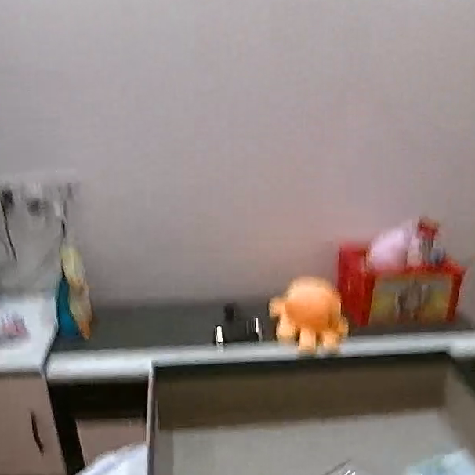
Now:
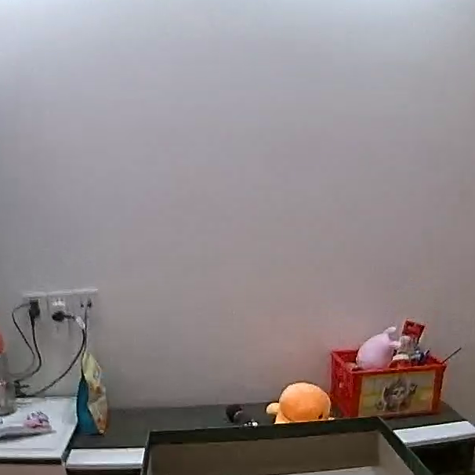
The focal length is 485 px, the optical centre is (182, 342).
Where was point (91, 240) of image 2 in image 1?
[70, 119]
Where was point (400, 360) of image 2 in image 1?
[415, 265]
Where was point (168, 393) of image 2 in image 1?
[159, 288]
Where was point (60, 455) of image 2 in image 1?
[40, 364]
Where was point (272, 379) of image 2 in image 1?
[270, 273]
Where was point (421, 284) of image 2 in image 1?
[438, 181]
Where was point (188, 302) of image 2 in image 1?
[181, 187]
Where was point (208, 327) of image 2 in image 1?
[203, 215]
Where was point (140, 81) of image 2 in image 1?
out of view
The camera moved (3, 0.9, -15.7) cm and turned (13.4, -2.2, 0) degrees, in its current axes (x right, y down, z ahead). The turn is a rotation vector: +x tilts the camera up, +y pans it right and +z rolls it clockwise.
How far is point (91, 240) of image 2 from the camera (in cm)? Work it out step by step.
In image 1: (70, 119)
Lens distortion: too large to triangulate
Estimated depth: about 142.4 cm
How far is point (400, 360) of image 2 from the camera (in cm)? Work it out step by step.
In image 1: (415, 265)
Lens distortion: too large to triangulate
Estimated depth: about 136.8 cm
